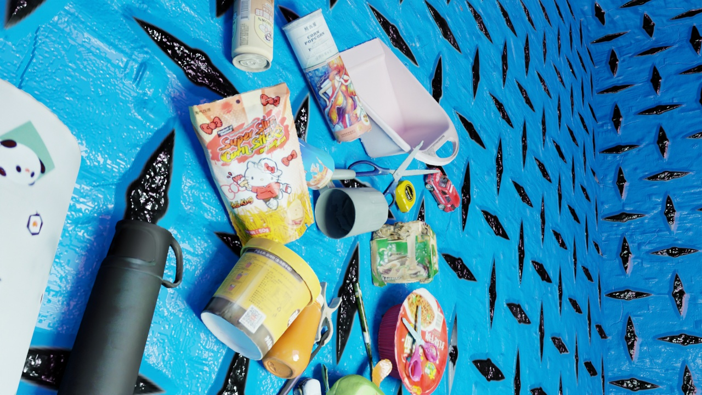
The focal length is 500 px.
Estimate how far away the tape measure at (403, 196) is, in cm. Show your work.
Edge pixels: (404, 180), (406, 212)
Physical span across the view ≈ 6.6 cm
Apparent span = √((406 - 404)² + (212 - 180)²) = 32 px
Depth = focal length · physical span / apparent span = 500 · 6.6 / 32 = 103.1 cm
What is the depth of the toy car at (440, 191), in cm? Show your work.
Edge pixels: (430, 173), (453, 210)
Physical span across the view ≈ 10.1 cm
Apparent span = √((453 - 430)² + (210 - 173)²) = 44 px
Depth = focal length · physical span / apparent span = 500 · 10.1 / 44 = 114.8 cm
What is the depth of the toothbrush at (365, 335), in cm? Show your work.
Edge pixels: (355, 282), (372, 372)
Physical span across the view ≈ 16.1 cm
Apparent span = √((372 - 355)² + (372 - 282)²) = 92 px
Depth = focal length · physical span / apparent span = 500 · 16.1 / 92 = 87.5 cm
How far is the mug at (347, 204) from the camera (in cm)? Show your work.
Edge pixels: (314, 207), (388, 207)
Physical span across the view ≈ 12.4 cm
Apparent span = 388 - 314 = 74 px
Depth = focal length · physical span / apparent span = 500 · 12.4 / 74 = 83.8 cm
